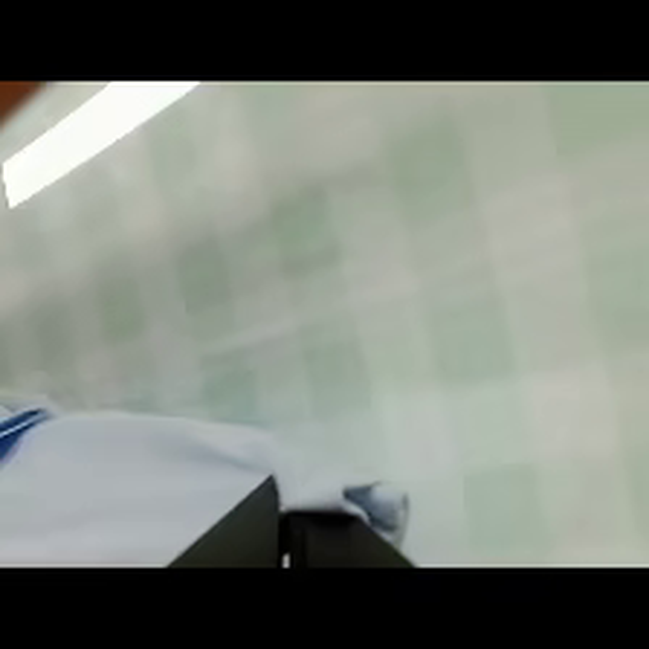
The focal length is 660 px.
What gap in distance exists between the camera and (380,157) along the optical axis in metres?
0.364

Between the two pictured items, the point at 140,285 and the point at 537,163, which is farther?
the point at 140,285

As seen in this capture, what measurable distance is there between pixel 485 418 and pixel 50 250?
350 millimetres

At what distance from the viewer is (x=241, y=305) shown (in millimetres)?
420

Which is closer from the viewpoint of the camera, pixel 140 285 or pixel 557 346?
pixel 557 346

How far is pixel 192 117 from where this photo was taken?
43.3 centimetres

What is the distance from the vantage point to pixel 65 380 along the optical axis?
515 millimetres

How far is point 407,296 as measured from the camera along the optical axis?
36.0 cm

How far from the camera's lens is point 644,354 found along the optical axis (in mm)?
303

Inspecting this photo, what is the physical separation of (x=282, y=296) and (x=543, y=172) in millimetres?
159

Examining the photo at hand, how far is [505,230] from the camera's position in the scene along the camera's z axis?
1.087 ft

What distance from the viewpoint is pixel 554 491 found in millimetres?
332

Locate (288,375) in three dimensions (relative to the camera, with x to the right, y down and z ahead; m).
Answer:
(0.004, 0.009, 0.405)

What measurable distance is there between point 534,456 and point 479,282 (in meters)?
0.092

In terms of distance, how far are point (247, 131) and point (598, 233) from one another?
0.697 ft

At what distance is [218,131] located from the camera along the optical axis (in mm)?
422

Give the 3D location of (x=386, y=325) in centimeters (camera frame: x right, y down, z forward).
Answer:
(5.8, -1.9, 36.8)

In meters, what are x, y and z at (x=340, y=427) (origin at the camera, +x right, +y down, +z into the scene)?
(0.034, 0.039, 0.390)

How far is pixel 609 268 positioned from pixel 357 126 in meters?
0.154

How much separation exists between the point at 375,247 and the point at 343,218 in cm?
2.6
